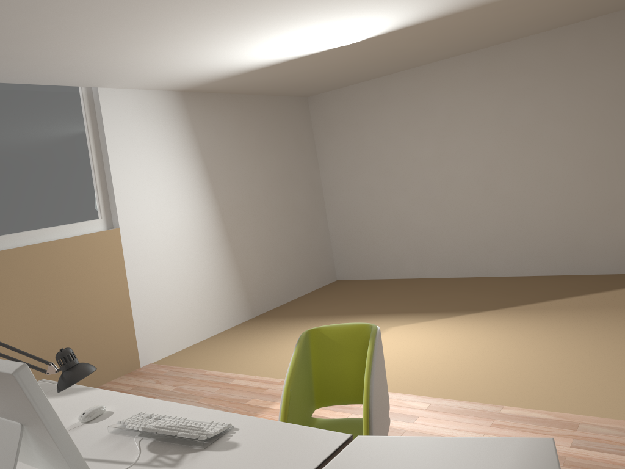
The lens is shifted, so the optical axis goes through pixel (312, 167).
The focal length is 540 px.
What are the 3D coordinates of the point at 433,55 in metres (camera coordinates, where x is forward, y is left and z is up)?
(6.07, -1.37, 1.27)

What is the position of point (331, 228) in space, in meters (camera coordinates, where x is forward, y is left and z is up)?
(7.60, -0.26, -0.86)

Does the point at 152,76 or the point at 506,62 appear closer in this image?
the point at 152,76

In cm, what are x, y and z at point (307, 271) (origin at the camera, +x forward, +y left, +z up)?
(711, 7, -137)

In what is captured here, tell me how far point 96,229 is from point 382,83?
3.90 meters

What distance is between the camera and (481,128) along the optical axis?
6240 mm

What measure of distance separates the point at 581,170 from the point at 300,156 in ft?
11.3

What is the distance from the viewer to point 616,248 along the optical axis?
5.52 metres

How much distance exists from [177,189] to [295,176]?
199cm

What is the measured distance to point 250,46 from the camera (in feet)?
14.5

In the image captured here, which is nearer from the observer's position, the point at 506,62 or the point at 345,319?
the point at 345,319

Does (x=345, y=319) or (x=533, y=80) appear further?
(x=533, y=80)

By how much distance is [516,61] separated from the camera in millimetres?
5958

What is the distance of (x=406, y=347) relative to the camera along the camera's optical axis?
434 centimetres

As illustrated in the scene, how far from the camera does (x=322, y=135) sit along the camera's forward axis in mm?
7567

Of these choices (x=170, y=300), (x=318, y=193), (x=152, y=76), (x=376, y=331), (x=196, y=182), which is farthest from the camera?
(x=318, y=193)

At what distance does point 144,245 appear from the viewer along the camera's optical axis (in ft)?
17.0

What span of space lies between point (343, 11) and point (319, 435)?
118 inches

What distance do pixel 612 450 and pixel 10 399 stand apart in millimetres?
2531

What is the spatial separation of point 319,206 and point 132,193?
302 cm

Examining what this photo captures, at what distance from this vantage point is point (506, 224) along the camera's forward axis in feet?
20.2

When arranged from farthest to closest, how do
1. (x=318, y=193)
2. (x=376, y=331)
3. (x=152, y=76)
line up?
(x=318, y=193), (x=152, y=76), (x=376, y=331)

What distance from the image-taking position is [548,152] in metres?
5.83
